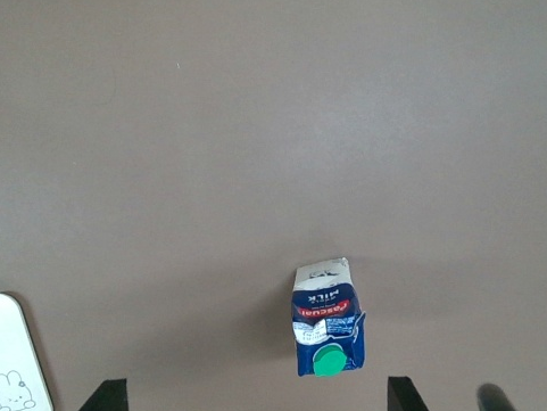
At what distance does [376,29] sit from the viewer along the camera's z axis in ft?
1.991

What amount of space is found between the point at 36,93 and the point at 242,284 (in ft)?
1.318

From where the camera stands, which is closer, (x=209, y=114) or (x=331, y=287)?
(x=331, y=287)

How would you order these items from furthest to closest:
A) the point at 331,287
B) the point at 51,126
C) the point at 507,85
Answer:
the point at 51,126 > the point at 507,85 > the point at 331,287

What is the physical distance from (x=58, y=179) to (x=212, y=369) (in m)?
0.358

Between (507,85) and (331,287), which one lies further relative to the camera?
(507,85)

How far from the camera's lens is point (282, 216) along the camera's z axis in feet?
2.063

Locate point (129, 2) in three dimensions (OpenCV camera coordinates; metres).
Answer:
(-0.201, -0.281, 0.628)

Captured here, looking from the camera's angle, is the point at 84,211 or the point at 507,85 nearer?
the point at 507,85

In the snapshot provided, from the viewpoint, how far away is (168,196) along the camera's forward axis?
638 millimetres

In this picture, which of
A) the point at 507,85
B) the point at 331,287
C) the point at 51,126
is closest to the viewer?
the point at 331,287

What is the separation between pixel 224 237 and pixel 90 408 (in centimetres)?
50.9

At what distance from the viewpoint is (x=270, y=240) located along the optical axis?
632mm

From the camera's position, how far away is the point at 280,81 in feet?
2.033

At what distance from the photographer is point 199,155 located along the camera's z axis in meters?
0.633

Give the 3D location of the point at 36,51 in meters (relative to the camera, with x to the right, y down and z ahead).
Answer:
(-0.336, -0.218, 0.640)

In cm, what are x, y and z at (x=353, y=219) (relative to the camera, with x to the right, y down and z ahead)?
(11.3, 2.0, 62.2)

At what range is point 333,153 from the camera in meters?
0.620

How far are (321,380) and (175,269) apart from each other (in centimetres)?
27.0

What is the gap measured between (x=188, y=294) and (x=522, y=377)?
50.4cm

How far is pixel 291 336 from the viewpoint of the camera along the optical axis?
0.637 m

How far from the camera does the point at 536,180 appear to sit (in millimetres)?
602

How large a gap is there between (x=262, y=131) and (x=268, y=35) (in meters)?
0.131
